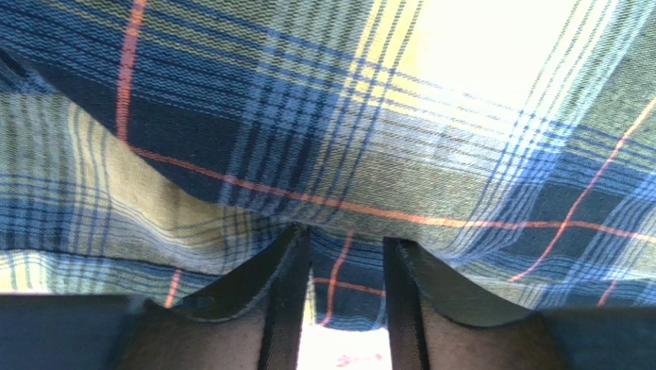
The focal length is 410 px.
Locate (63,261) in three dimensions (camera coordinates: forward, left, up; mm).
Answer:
(145, 91, -26)

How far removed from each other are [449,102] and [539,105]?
2.6cm

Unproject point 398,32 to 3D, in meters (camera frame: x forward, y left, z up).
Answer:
(0.088, -0.016, 0.034)

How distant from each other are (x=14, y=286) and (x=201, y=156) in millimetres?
97

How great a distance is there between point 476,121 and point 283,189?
0.180 feet

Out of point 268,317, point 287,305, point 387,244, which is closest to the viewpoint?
point 268,317

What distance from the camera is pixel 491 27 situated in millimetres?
91

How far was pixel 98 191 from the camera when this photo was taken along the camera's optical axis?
0.131m

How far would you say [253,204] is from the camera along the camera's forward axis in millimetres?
116

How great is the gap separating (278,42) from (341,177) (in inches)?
1.57

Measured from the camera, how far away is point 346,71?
93 millimetres

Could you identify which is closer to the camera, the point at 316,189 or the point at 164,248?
the point at 316,189

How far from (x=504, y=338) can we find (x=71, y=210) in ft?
0.448

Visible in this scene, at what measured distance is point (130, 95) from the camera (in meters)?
0.092

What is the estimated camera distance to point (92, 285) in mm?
149

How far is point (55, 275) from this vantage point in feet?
0.482

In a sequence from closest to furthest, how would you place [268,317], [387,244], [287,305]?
[268,317] → [287,305] → [387,244]

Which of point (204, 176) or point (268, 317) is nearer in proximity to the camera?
point (268, 317)

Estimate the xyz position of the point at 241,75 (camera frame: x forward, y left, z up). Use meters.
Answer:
(0.091, 0.019, 0.024)

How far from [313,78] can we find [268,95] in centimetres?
1.1

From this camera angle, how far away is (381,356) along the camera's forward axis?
210 mm

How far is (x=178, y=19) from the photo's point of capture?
8.3 centimetres

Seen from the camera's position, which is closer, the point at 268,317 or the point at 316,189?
the point at 268,317
